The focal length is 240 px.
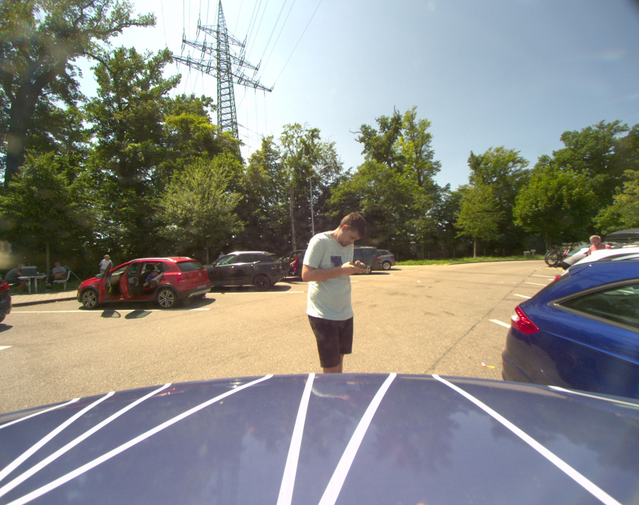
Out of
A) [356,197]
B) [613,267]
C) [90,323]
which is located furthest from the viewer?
[356,197]

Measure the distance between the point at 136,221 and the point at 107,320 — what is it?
17645 mm

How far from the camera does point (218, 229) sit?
16.1m

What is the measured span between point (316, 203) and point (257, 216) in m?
8.74

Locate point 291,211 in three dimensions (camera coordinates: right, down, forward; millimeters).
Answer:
(-2968, -4369, 25538)

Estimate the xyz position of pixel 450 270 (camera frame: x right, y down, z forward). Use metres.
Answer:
(8.90, 1.25, 16.53)

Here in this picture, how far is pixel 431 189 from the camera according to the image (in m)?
35.3

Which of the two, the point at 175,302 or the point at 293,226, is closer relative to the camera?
the point at 175,302

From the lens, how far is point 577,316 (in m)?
1.55

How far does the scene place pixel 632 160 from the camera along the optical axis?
46211 millimetres

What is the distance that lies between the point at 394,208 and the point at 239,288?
21571mm

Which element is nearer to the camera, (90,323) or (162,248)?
(90,323)

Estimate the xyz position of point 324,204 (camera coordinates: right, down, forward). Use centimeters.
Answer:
(55, -562, 2823)

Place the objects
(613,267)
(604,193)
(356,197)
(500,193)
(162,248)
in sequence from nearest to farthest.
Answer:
(613,267), (162,248), (356,197), (500,193), (604,193)

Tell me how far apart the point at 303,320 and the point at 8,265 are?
79.5 ft

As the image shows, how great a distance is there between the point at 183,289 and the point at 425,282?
10.2 m

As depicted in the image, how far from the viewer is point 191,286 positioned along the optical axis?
7055 mm

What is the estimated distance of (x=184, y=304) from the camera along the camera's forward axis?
7969mm

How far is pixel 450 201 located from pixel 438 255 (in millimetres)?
8381

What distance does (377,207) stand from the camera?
91.1 feet

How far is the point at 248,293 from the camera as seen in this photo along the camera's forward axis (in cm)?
978

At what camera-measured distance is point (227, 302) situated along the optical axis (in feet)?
26.4
